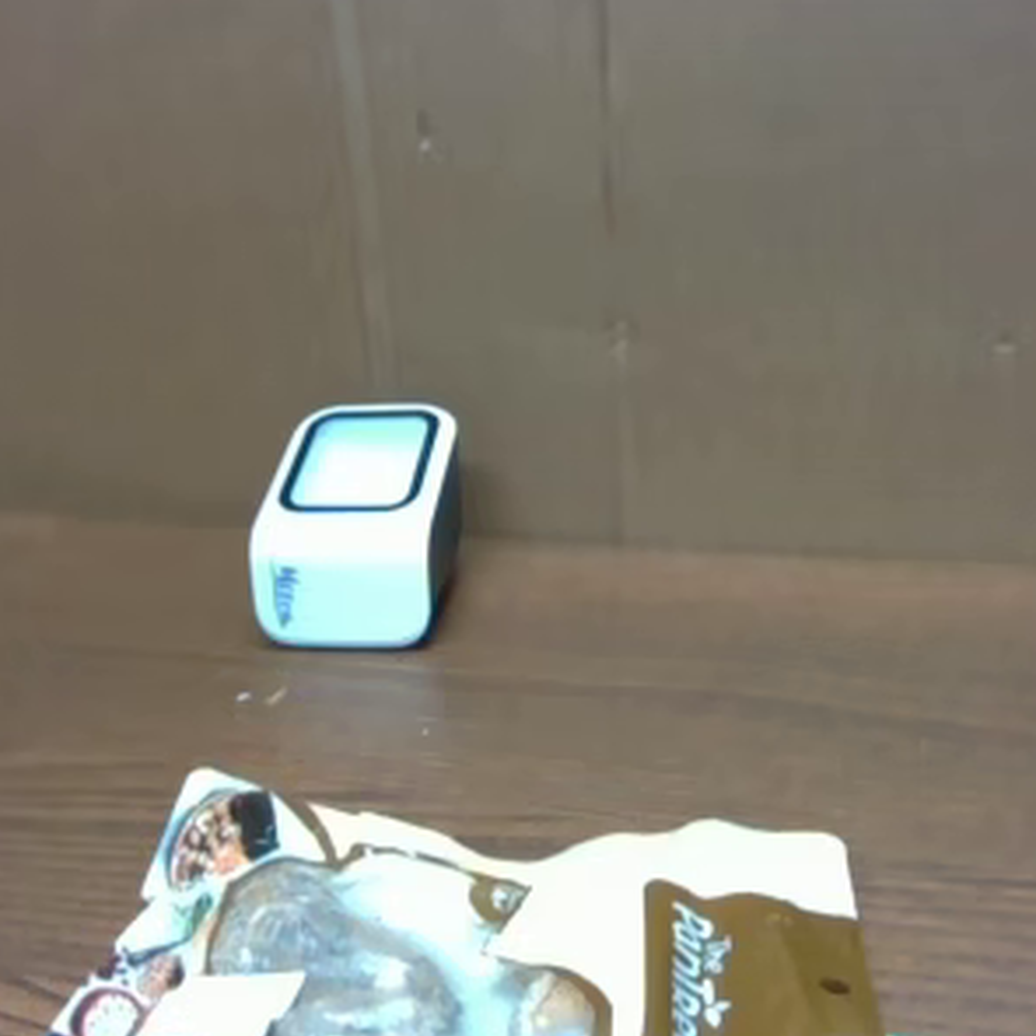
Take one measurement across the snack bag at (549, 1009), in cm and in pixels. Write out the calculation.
Actual span ≈ 22.2 cm
Opposite edges: (84, 986), (881, 1026)
Apparent span = √((881 − 84)² + (1026 − 986)²) = 798 px
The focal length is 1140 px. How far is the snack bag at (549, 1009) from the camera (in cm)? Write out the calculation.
Distance = focal length × actual span ÷ apparent span = 1140 × 22.2 ÷ 798 = 31.7 cm
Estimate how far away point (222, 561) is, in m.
0.674
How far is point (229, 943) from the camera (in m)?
0.340
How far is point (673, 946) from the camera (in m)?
0.313
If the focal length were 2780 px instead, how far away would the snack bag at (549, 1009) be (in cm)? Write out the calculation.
Distance = focal length × actual span ÷ apparent span = 2780 × 22.2 ÷ 798 = 77.3 cm
